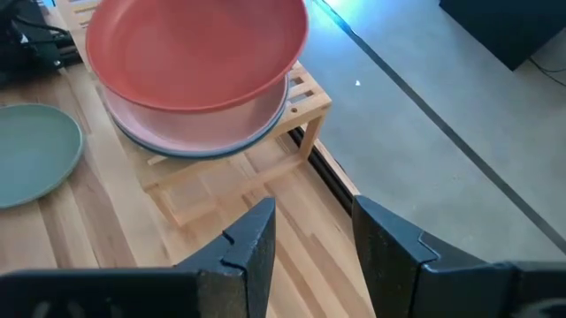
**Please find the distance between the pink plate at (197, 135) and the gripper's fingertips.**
~22.2 cm

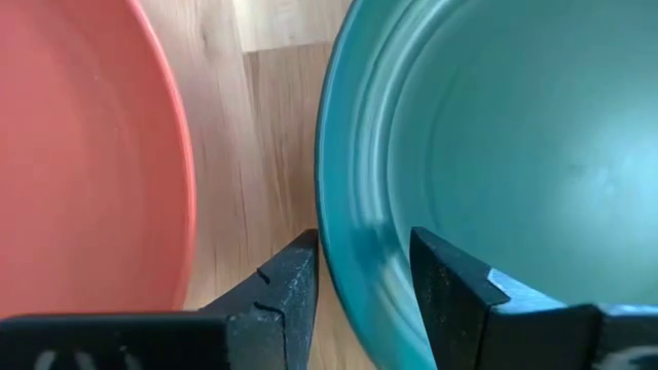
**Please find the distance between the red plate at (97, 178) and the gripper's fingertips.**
~8.7 cm

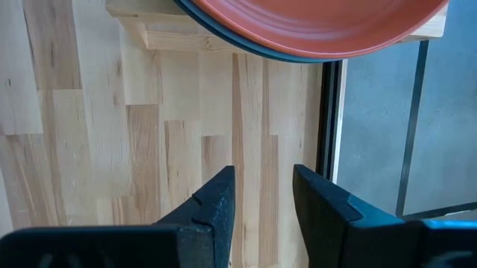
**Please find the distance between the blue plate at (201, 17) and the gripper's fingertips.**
~7.6 cm

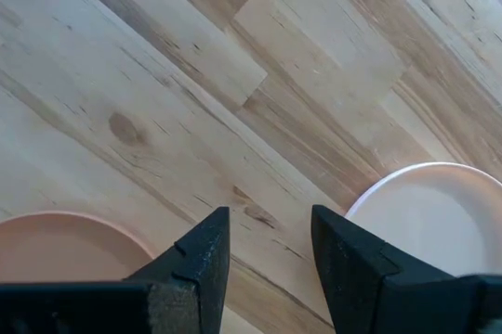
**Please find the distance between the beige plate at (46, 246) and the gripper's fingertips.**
~22.2 cm

